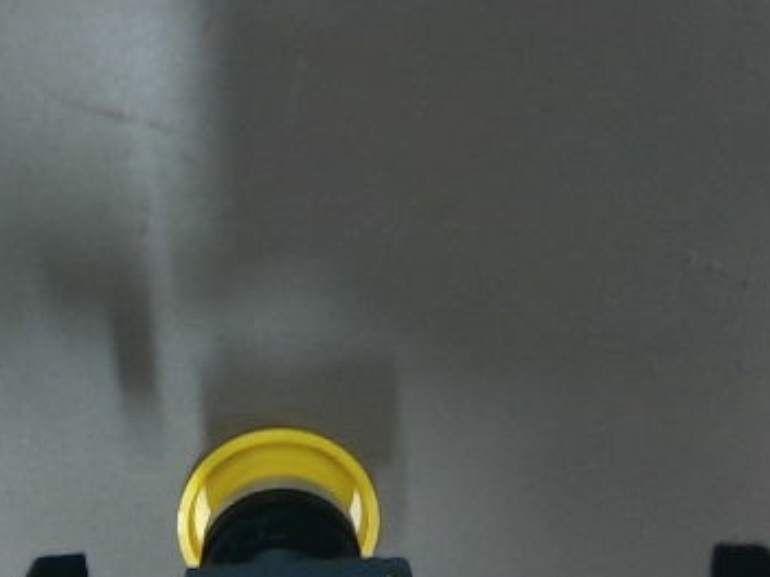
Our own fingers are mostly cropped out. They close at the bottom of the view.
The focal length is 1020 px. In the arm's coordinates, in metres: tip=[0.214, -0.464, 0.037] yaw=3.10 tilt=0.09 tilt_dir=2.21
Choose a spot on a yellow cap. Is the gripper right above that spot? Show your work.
Yellow cap: pixel (259, 459)
Spot straight below the gripper: (392, 575)
Gap right in the picture: about -0.021 m
Gap up in the picture: about 0.003 m
Picture right, in the arm's axes = (cos(yaw), sin(yaw)) = (cos(3.10), sin(3.10)) = (-0.999, 0.042)
Picture up, in the arm's axes = (-sin(yaw), cos(yaw)) = (-0.042, -0.999)
Move = gap right * picture right + gap up * picture up = -0.021 * (-0.999, 0.042) + 0.003 * (-0.042, -0.999) = (0.021, -0.004) m
New position = tip + move = (0.214, -0.464) + (0.021, -0.004) = (0.235, -0.468) m
Length of the move = sqrt(0.021^2 + (-0.004)^2) = 0.021 m
Lined up (within 0.02 m)? 0.021 >= 0.02, so no
